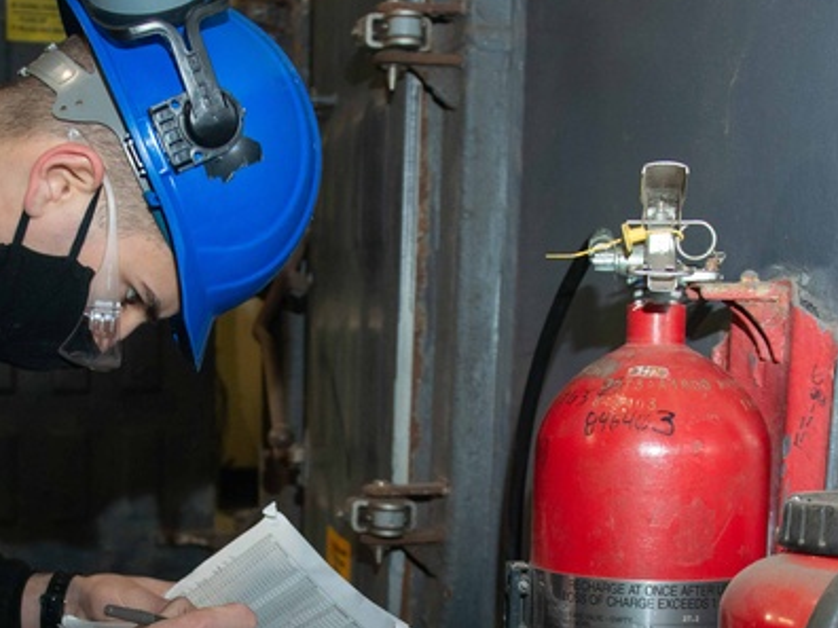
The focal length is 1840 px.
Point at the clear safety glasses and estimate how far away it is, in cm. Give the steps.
Pixel: (100, 303)
Opposite edges: (92, 371), (111, 180)
Span in the image = √((111 − 92)² + (371 − 180)²) = 192 px
Real span ≈ 14.0 cm
Distance = focal length × real span ÷ span in the image = 1840 × 14.0 ÷ 192 = 134.2 cm
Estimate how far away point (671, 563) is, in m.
1.382
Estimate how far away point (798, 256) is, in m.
1.423
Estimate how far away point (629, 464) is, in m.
1.367
